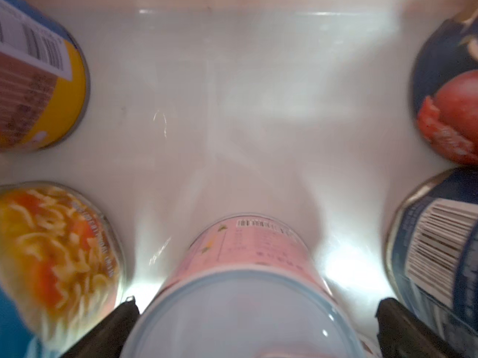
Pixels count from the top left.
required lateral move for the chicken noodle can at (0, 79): Left.
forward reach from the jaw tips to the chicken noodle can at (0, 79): 2.4 cm.
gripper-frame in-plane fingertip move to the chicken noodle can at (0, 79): 8.6 cm left / 7.7 cm up.
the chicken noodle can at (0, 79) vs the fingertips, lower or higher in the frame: Higher.
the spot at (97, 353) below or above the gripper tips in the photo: Below.
